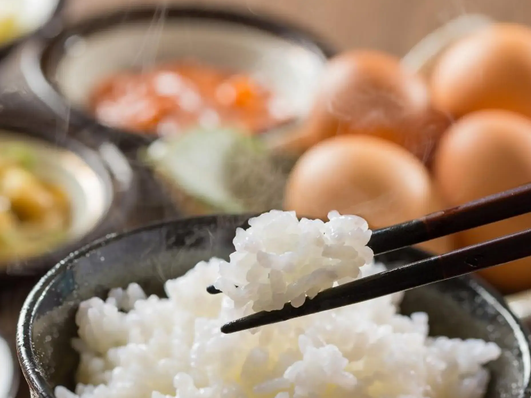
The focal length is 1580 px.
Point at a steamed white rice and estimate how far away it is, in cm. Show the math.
Pixel: (275, 369)
Endpoints: (76, 348), (487, 382)
Size in the image = sqrt((487 - 76)^2 + (382 - 348)^2) = 412 px
Physical size: about 8.7 cm
Distance = focal length * physical size / size in the image = 1580 * 8.7 / 412 = 33.4 cm
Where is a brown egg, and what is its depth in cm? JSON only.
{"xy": [503, 169], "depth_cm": 47.4}
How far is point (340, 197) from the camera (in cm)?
46.7
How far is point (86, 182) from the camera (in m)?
0.549
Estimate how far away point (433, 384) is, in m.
0.350
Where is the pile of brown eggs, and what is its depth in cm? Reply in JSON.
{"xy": [446, 139], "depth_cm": 49.3}
